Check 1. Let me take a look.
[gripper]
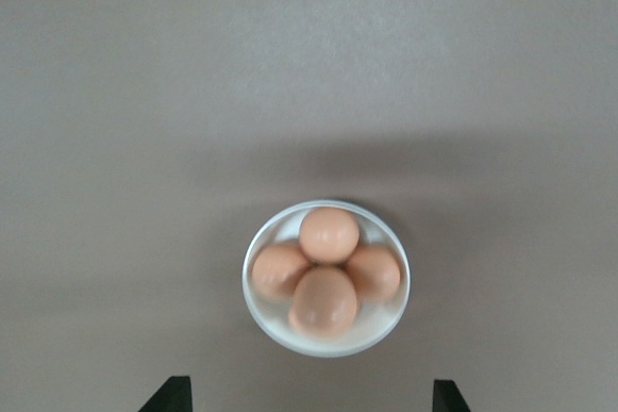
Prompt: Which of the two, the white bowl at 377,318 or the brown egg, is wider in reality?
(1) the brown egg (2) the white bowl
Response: 2

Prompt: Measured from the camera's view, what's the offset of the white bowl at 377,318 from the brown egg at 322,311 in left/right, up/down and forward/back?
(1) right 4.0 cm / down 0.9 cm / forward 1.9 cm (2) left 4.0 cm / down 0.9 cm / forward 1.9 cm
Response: 1

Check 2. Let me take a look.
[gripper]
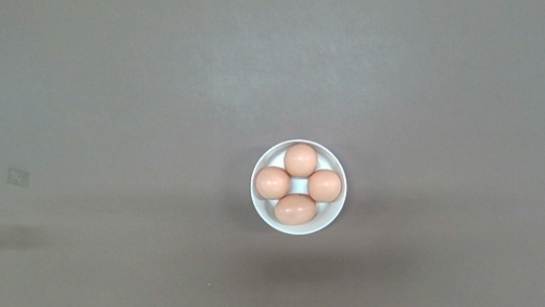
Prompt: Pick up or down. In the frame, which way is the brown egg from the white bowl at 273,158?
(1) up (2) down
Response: 2

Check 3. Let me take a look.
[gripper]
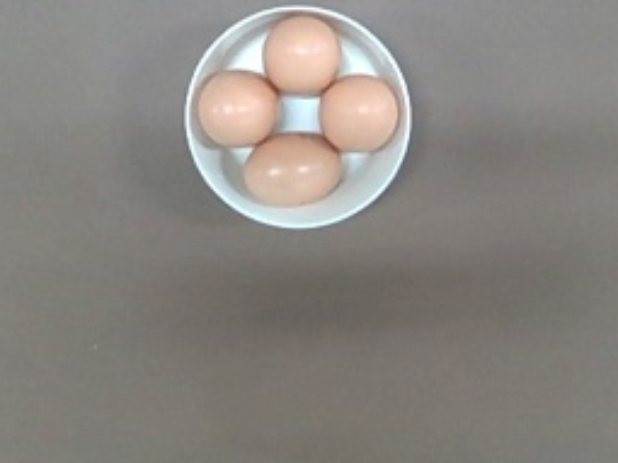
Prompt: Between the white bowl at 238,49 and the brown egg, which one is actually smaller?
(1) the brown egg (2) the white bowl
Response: 1

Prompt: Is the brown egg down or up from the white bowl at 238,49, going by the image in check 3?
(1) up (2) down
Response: 2

